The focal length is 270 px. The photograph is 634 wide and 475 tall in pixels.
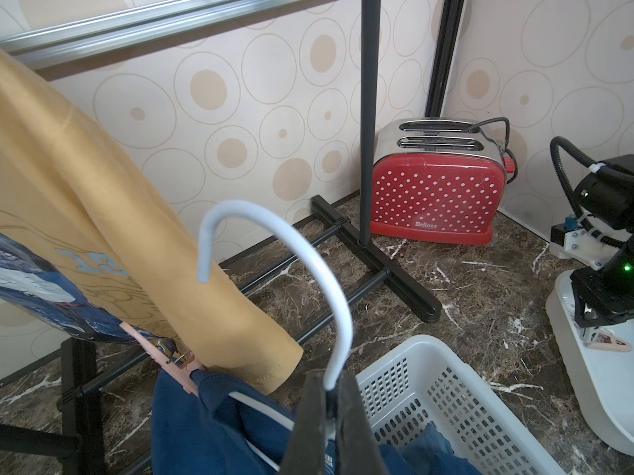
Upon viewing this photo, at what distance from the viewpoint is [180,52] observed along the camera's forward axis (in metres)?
0.40

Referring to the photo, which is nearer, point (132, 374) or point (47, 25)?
point (47, 25)

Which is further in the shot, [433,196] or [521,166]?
[521,166]

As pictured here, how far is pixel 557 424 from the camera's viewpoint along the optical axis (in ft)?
1.18

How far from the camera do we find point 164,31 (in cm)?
35.7

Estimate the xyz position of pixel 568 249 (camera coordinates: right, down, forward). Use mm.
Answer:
(383, 18, 387)

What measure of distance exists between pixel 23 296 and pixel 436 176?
0.59 meters

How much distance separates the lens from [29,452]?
1.140 ft

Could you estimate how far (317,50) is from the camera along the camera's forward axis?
501mm

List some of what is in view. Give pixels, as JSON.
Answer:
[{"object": "pinkish clothespin", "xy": [166, 361]}]

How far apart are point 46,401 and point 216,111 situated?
55.8 centimetres

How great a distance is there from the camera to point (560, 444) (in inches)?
13.63

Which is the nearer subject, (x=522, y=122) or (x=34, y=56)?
(x=34, y=56)

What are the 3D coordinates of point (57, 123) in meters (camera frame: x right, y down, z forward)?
(-0.119, -0.049, 0.128)

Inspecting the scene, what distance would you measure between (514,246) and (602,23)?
372mm

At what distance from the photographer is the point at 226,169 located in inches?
21.49

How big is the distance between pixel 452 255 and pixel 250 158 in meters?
0.47

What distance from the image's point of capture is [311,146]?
2.024 ft
